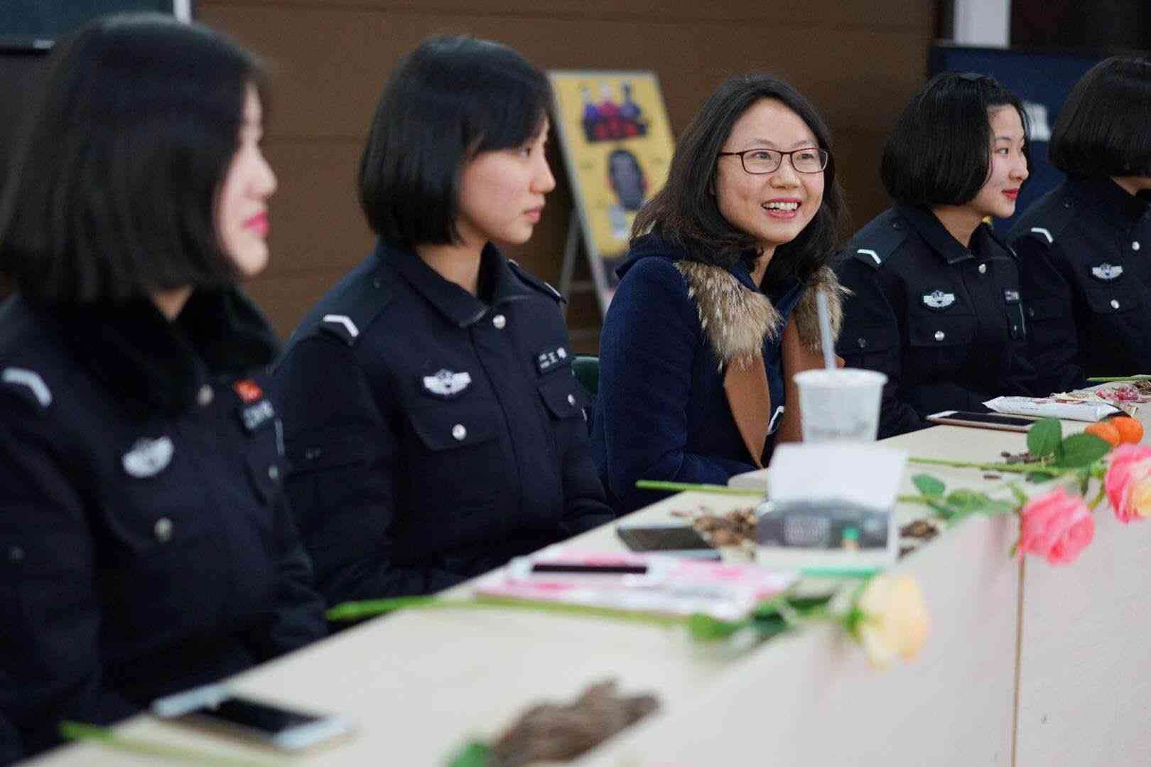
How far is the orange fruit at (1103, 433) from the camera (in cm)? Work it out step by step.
Edge pixels: (1085, 432), (1122, 432)
True span parallel to the image plane: about 3.8 cm
Apparent span = 1122 - 1085 = 37 px
Focal length: about 2510 px
Depth = focal length * true span / apparent span = 2510 * 3.8 / 37 = 257.8 cm
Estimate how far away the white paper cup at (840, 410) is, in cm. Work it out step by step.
Edge pixels: (794, 380), (886, 380)
True span parallel to the image plane: about 8.2 cm
Apparent span = 886 - 794 = 92 px
Depth = focal length * true span / apparent span = 2510 * 8.2 / 92 = 223.7 cm
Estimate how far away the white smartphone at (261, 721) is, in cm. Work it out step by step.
Edge pixels: (166, 696), (333, 739)
True span parallel to the image plane: about 12.9 cm
Apparent span = sqrt((333 - 166)^2 + (739 - 696)^2) = 172 px
Depth = focal length * true span / apparent span = 2510 * 12.9 / 172 = 188.2 cm
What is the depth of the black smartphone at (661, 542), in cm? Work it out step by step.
Edge pixels: (618, 538), (713, 546)
True span parallel to the image plane: about 8.6 cm
Apparent span = sqrt((713 - 618)^2 + (546 - 538)^2) = 95 px
Depth = focal length * true span / apparent span = 2510 * 8.6 / 95 = 227.2 cm
